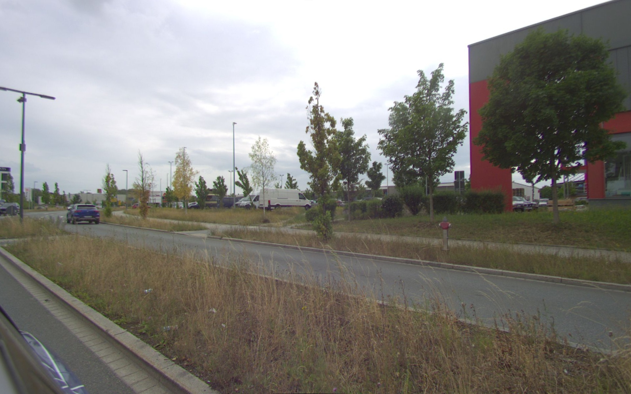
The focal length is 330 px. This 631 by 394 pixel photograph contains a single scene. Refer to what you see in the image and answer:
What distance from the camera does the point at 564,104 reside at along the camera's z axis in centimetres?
1147

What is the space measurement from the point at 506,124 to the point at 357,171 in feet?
28.8

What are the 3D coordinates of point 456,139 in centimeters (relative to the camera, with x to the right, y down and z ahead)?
(702, -264, 1581)

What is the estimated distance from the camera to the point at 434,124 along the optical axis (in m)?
15.7

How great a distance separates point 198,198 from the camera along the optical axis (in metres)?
47.5

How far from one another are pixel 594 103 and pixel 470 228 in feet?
21.0

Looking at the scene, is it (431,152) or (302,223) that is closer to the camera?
(431,152)

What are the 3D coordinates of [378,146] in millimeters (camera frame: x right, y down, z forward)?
(3452, -2471, 16784)

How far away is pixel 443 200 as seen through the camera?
70.7ft

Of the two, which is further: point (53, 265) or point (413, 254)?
point (413, 254)

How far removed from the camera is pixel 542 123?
13.0 meters

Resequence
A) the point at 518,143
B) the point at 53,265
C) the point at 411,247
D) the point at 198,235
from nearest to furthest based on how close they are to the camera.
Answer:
the point at 53,265 → the point at 411,247 → the point at 518,143 → the point at 198,235

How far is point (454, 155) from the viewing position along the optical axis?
16.1m

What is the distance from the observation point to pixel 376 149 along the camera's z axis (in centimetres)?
1676

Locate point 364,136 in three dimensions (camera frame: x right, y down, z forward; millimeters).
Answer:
(3427, -3646, 20635)

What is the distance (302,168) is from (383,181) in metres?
26.8

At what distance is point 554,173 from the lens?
13.6 metres

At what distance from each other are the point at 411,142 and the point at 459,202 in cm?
783

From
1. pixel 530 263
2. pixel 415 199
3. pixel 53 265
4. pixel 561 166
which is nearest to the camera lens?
pixel 53 265

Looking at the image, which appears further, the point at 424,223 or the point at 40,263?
the point at 424,223

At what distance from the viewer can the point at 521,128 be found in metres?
12.8

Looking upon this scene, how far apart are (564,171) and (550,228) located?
2.45m

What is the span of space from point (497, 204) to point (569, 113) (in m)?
9.32
